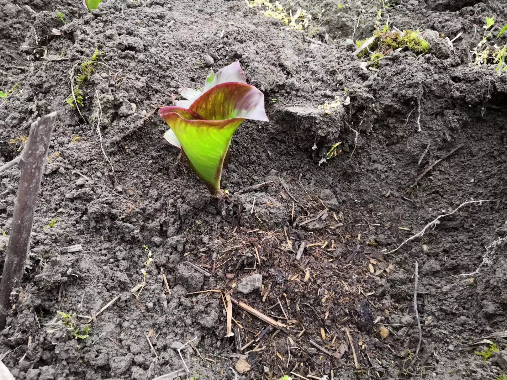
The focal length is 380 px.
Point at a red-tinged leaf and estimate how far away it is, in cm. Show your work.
Location: (202, 141)
Endpoints: (177, 107), (219, 188)
Apparent size = sqrt((219 - 177)^2 + (188 - 107)^2) = 91 px
Physical size ≈ 9.6 cm
Depth = focal length * physical size / apparent size = 380 * 9.6 / 91 = 40.1 cm
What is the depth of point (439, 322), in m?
0.426
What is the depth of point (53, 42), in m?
0.559
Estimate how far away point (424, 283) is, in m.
0.457
